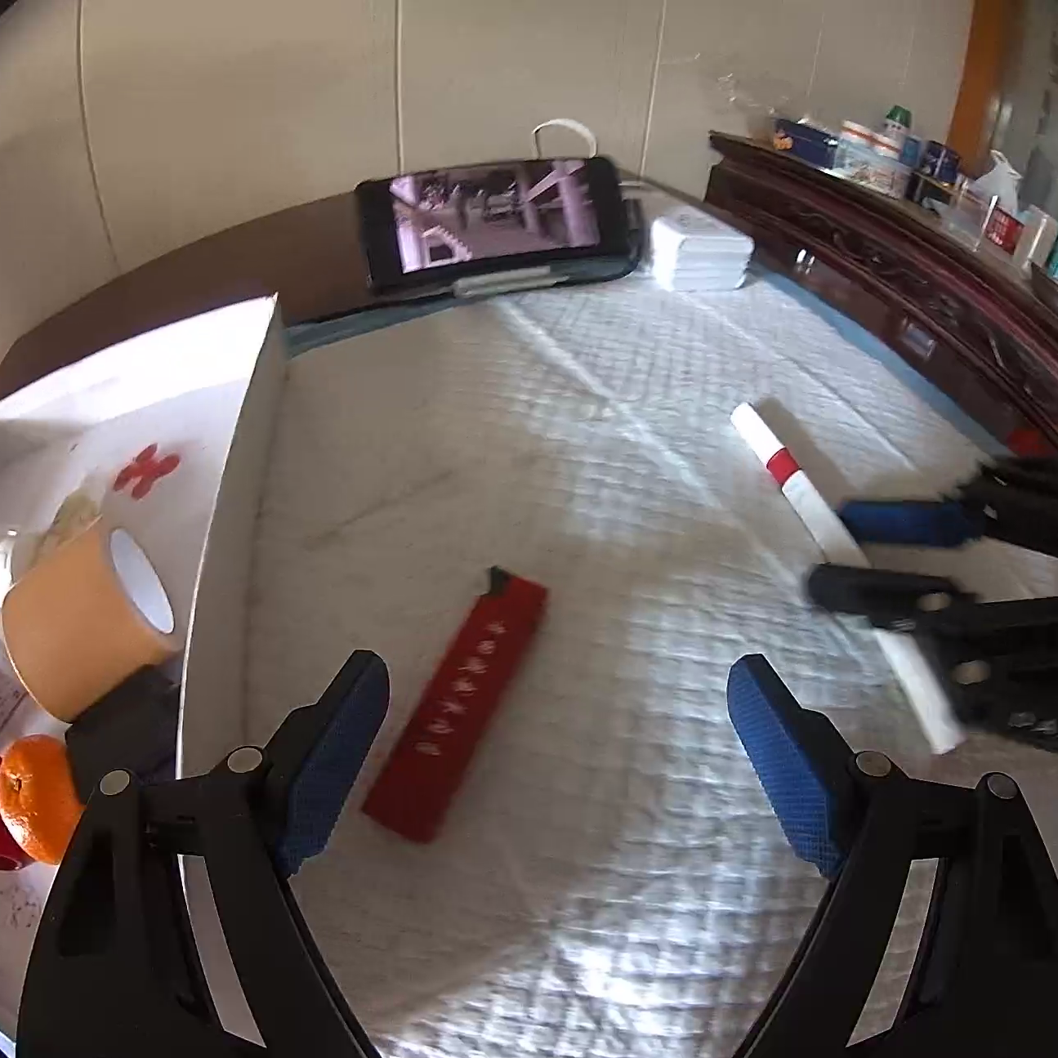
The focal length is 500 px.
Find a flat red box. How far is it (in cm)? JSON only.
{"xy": [465, 695], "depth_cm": 12.1}
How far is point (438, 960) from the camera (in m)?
0.09
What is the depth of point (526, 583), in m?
0.14
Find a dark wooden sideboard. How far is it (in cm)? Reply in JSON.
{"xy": [930, 270], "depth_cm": 45.0}
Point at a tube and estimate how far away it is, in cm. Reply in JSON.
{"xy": [799, 498], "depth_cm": 18.0}
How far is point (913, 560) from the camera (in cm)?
16.9
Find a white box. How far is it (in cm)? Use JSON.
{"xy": [235, 457], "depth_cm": 13.4}
